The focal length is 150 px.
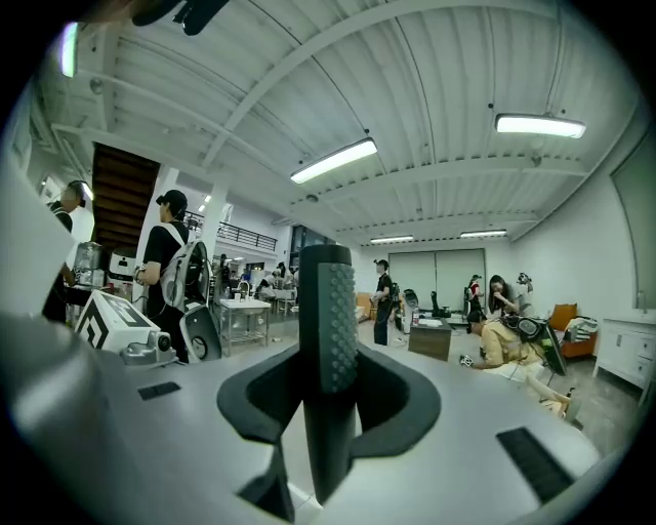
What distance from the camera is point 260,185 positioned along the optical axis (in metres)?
2.622

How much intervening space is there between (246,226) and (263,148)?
4574mm

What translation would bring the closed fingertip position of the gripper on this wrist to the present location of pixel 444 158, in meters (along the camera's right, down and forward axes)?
(1.578, -1.493, 1.498)

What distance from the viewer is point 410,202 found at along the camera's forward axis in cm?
289.6

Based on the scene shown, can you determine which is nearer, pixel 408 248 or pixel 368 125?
pixel 368 125

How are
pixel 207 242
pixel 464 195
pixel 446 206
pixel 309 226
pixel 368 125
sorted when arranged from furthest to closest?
pixel 309 226
pixel 446 206
pixel 464 195
pixel 207 242
pixel 368 125

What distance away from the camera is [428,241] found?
4416 mm

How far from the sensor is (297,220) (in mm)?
3602

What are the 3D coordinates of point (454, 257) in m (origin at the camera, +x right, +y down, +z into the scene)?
(3.910, -0.158, 4.110)

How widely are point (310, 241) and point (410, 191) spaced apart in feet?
11.553

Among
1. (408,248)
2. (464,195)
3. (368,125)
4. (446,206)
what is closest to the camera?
(368,125)

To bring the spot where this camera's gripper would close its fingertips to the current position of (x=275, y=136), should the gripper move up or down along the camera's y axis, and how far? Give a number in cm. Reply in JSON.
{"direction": "up", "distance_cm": 164.7}

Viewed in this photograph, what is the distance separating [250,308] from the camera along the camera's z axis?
7.195ft

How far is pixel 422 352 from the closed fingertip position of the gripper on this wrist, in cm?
197.5

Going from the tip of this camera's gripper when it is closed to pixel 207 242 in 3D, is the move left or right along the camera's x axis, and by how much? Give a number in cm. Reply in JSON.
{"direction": "left", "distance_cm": 177.0}

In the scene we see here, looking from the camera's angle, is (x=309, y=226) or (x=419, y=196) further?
(x=309, y=226)

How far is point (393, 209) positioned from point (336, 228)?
1818 mm

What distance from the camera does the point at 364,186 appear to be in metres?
2.357

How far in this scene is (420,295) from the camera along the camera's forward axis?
15.016 feet

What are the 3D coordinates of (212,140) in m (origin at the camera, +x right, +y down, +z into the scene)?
(-1.613, -1.677, 1.489)

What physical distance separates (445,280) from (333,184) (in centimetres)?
440.0

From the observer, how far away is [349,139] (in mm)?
1611

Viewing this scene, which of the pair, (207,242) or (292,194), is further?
(292,194)

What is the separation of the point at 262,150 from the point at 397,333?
4783 mm

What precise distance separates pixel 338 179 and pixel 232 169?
183.7 centimetres

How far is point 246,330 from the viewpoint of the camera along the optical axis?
2506mm

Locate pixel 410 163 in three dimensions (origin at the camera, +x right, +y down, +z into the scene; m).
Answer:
(1.153, -1.428, 1.856)
